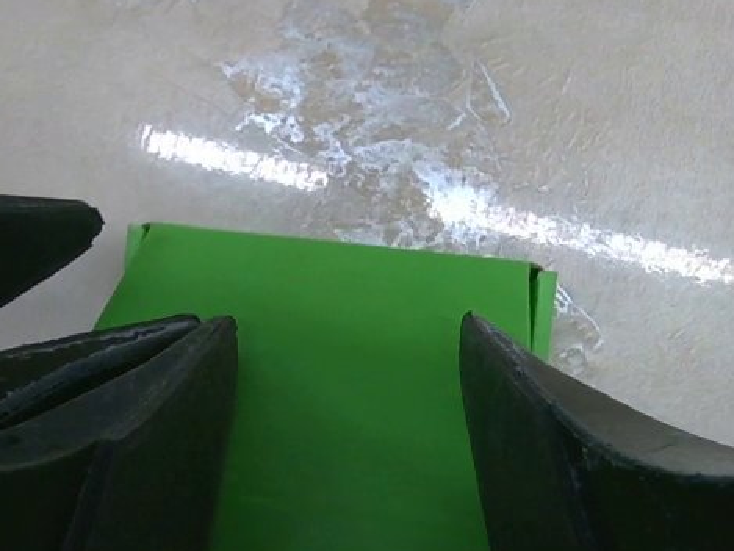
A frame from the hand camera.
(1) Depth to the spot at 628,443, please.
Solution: 0.074 m.
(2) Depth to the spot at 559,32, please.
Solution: 0.203 m.
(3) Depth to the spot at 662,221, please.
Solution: 0.198 m.
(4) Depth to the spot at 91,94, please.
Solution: 0.224 m.
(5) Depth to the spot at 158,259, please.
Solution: 0.175 m.
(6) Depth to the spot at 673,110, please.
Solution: 0.198 m.
